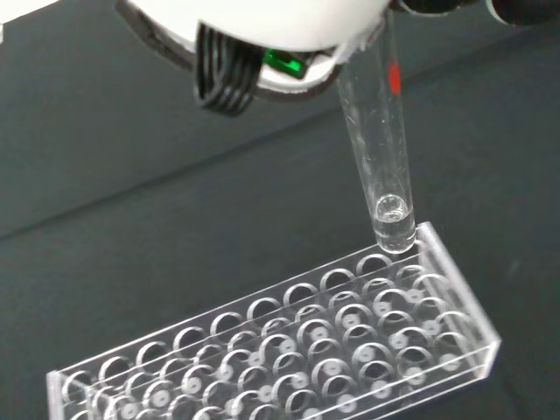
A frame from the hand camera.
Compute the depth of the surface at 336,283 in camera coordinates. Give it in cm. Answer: About 38.9 centimetres
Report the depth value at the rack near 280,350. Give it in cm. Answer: About 37.0 centimetres
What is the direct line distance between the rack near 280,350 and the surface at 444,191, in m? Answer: About 0.173 metres
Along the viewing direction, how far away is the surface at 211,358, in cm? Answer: About 37.6 centimetres
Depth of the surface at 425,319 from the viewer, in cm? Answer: About 36.0 centimetres
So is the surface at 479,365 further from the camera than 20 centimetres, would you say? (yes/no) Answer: Yes
